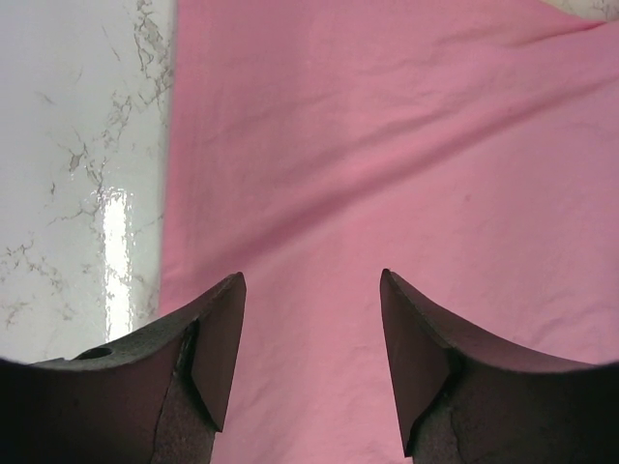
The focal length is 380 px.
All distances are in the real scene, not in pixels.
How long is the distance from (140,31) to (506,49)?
1.006 feet

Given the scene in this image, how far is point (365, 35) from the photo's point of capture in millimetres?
294

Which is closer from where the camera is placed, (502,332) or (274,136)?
(274,136)

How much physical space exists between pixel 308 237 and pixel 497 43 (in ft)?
0.81

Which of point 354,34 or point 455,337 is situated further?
point 354,34

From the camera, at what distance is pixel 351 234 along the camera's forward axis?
0.31 m

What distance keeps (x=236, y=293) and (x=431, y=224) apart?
0.805 ft

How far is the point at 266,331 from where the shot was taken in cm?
29.8

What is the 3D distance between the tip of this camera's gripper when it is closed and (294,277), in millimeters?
153

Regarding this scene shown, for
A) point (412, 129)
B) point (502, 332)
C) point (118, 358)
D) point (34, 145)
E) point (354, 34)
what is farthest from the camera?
point (502, 332)

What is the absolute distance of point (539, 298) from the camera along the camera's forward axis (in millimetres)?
398

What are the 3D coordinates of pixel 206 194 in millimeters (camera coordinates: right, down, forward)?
(-77, -28, 269)

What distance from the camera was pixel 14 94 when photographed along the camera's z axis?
22.4cm

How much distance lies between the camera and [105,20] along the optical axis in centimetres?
23.5

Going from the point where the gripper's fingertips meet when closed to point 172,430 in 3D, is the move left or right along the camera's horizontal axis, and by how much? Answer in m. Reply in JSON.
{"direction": "left", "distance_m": 0.027}

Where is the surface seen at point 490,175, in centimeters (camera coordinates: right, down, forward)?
(16.6, -5.5, 35.4)

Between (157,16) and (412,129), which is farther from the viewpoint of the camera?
(412,129)

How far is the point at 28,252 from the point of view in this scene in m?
0.24

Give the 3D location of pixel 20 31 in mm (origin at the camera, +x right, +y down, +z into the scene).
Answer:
(-173, -119, 221)

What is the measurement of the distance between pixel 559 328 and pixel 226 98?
0.42 m

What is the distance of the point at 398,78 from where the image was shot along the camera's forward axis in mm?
309

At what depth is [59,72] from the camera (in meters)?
0.23

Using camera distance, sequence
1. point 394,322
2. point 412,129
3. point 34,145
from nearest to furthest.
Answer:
point 394,322
point 34,145
point 412,129

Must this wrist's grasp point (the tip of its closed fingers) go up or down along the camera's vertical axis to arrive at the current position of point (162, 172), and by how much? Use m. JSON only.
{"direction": "up", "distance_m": 0.060}

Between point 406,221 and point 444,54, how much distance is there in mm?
146

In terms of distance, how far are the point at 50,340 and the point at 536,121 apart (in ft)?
1.46

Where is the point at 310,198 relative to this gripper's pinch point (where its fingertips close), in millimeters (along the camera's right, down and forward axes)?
(-1, -46, 147)
